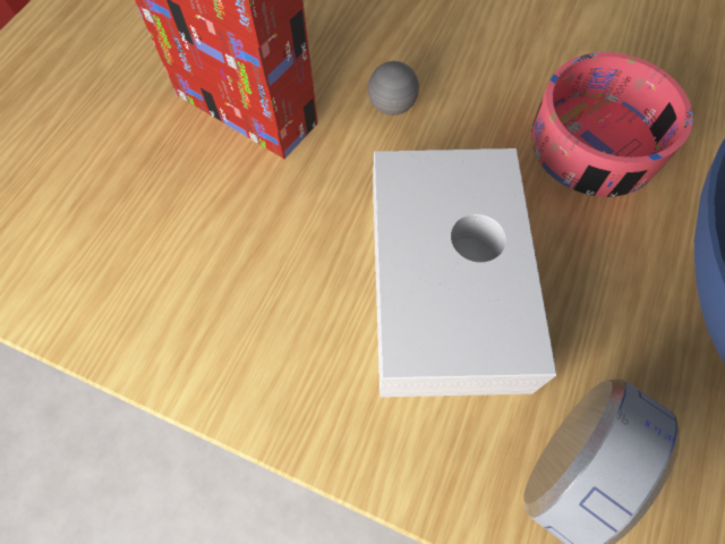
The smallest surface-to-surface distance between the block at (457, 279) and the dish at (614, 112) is 38 mm.
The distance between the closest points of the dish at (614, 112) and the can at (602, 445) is 150 mm.
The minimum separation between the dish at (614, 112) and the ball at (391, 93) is 91 mm.
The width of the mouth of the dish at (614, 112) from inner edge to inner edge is 92 mm.
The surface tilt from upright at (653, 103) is 1 deg.
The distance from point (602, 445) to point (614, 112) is 291 mm.
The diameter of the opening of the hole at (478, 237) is 33 mm.
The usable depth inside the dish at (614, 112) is 40 mm.
